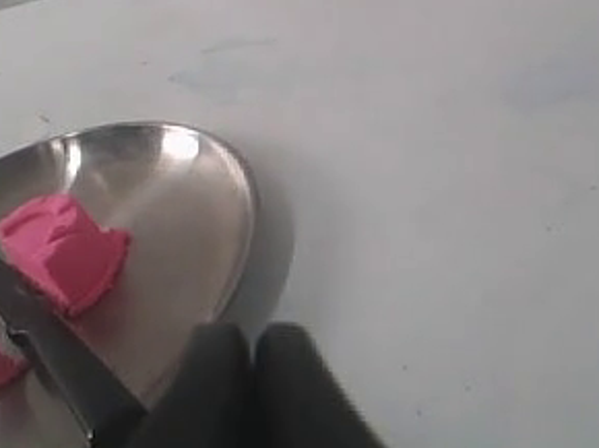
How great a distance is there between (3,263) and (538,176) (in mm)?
245

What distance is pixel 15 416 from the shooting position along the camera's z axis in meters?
0.411

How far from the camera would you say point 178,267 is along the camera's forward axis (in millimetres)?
450

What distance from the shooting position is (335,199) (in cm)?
46.2

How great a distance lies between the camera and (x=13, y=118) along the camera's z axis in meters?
0.653

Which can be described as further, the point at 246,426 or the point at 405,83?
the point at 405,83

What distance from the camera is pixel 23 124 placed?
642mm

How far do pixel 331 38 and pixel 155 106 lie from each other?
0.366 ft

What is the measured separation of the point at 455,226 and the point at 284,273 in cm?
7.3

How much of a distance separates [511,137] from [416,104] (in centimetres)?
6.4

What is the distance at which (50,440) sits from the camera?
0.393m

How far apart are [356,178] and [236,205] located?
56mm

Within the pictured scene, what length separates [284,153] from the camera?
1.661 feet

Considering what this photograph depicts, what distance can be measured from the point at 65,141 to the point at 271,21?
0.162 metres

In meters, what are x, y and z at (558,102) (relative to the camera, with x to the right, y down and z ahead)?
(0.116, -0.055, 0.465)

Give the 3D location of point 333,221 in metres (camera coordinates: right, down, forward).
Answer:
(0.015, -0.001, 0.448)

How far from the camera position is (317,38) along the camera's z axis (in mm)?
600

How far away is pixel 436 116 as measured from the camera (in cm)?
48.8

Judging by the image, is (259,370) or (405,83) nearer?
(259,370)

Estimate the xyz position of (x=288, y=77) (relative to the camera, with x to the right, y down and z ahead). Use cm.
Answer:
(-0.6, -8.3, 57.1)
